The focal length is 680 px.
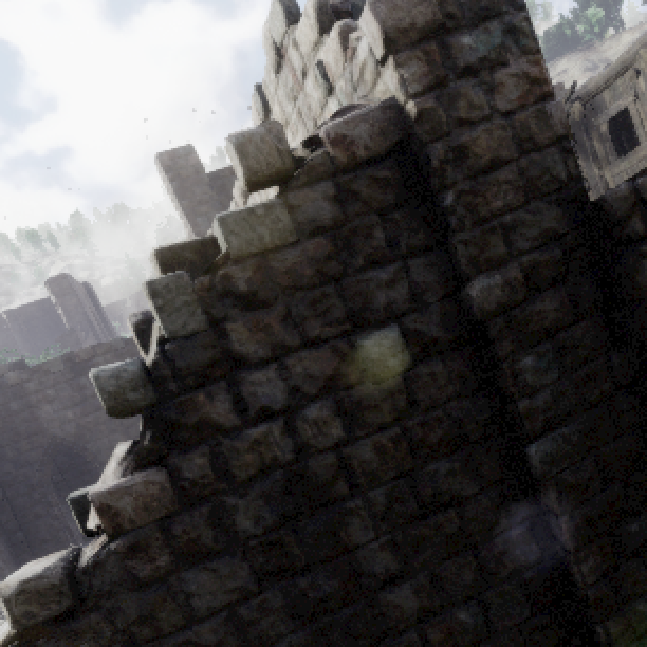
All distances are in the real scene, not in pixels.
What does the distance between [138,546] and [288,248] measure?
253 cm

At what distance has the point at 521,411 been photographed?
545 cm

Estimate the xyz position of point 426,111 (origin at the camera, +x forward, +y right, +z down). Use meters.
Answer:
(5.58, 0.85, -1.62)

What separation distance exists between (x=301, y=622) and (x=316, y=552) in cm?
57

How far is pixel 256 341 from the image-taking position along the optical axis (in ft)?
17.9

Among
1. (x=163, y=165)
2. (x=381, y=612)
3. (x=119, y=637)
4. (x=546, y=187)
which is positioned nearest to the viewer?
(x=119, y=637)

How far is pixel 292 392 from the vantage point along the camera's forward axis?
17.9ft

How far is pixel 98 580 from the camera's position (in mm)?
5048

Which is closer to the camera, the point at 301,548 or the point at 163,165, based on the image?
the point at 301,548

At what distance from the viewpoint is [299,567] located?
528cm

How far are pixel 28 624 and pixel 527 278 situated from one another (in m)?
4.55

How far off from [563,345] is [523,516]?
5.08 feet

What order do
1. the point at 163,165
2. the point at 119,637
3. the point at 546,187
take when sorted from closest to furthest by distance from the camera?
the point at 119,637, the point at 546,187, the point at 163,165

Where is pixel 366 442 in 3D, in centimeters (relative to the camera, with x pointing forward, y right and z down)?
(548, 37, 99)

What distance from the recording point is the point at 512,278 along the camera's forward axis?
5507mm

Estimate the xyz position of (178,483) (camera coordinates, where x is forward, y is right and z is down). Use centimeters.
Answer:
(524, -106, 123)

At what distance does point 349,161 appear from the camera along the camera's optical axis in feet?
18.6

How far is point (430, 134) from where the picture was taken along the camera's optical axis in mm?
5560

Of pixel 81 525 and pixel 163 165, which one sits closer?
pixel 81 525

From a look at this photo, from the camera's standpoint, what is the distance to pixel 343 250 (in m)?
5.65

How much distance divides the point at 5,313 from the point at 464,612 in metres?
52.4

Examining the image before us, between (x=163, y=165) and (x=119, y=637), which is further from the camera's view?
(x=163, y=165)

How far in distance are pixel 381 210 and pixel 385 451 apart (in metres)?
1.97
